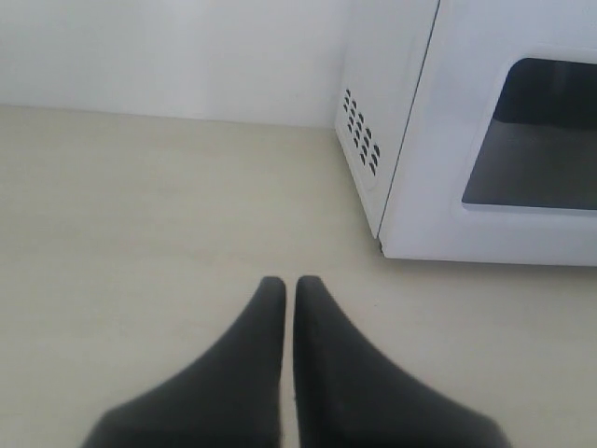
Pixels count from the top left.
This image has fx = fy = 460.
point x=285, y=251 vs point x=31, y=372, which is further away
A: point x=31, y=372 B: point x=285, y=251
Answer: B
What's the straight distance from point x=225, y=120 over to point x=515, y=347?
A: 46 centimetres B: 24 centimetres
Answer: A
Next, the distance between point x=285, y=251 and point x=477, y=49.
A: 11 centimetres B: 34 centimetres C: 16 centimetres D: 23 centimetres
Answer: D
